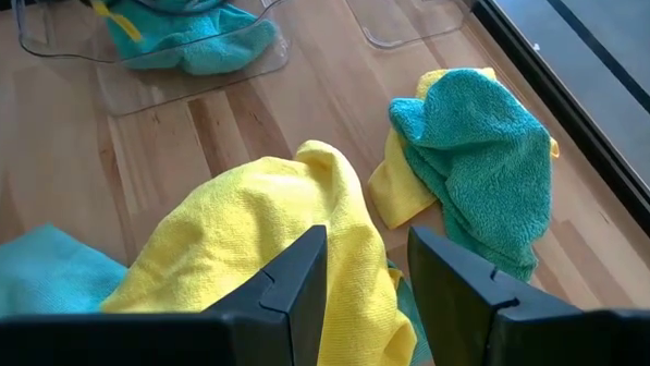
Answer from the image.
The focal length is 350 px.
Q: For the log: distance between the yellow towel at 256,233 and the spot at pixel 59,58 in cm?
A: 36.3 centimetres.
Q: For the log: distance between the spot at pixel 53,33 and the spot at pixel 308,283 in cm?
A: 55.1 centimetres.
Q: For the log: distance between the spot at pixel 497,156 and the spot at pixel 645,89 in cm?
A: 181.7 centimetres.
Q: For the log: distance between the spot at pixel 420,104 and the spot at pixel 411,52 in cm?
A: 12.1 centimetres.
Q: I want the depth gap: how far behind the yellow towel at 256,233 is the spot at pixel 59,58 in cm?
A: 15.0 centimetres.
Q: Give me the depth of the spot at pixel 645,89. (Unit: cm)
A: 152.6 centimetres.
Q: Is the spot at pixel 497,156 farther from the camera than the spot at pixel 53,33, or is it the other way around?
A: The spot at pixel 53,33.
